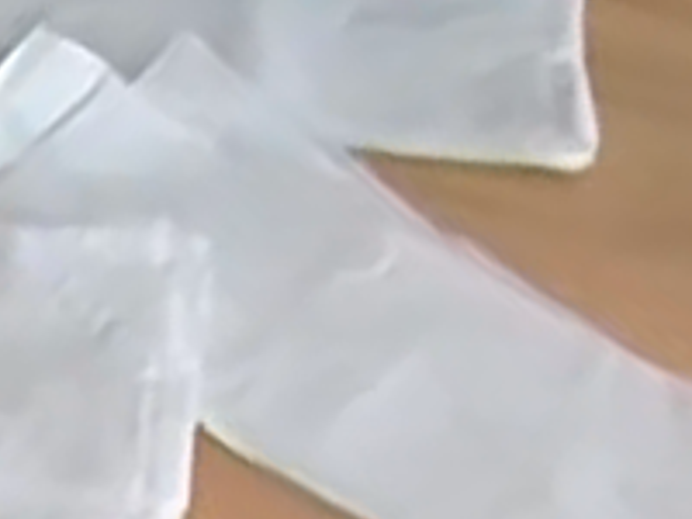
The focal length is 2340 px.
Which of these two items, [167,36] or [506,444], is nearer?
[506,444]

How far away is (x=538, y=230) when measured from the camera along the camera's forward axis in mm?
628

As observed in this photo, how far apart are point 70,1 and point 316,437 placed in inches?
6.66

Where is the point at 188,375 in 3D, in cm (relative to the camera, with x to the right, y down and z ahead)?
(-3.7, 2.8, 55.6)

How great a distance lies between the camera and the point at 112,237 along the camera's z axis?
0.58 m

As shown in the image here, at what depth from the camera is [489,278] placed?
0.61 m

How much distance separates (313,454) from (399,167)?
108 millimetres

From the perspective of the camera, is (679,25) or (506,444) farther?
(679,25)

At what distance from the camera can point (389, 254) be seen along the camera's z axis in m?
0.60

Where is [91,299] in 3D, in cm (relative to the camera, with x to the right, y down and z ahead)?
(-6.1, 1.0, 56.5)

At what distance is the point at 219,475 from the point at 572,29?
0.20 m

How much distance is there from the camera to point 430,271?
1.979 ft

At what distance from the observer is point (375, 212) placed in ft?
2.01

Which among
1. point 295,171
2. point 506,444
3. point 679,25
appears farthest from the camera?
point 679,25

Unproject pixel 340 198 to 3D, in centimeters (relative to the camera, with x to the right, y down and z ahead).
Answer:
(-0.1, -1.6, 61.4)

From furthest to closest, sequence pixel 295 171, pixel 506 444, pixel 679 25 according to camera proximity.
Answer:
1. pixel 679 25
2. pixel 295 171
3. pixel 506 444

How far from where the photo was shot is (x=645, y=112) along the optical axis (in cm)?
66.8

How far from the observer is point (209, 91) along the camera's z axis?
25.04 inches

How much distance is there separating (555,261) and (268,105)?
8.8 cm

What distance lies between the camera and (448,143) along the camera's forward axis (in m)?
0.64

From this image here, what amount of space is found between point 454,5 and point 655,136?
69 mm

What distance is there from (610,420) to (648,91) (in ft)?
0.44
